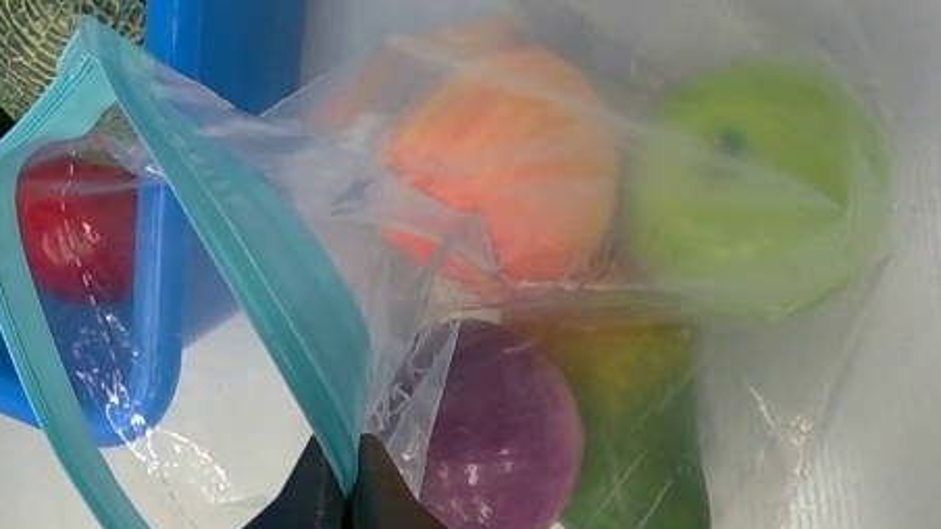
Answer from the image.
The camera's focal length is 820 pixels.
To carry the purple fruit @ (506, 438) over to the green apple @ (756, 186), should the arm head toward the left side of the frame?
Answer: no
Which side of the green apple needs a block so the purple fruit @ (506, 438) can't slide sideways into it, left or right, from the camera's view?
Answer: left
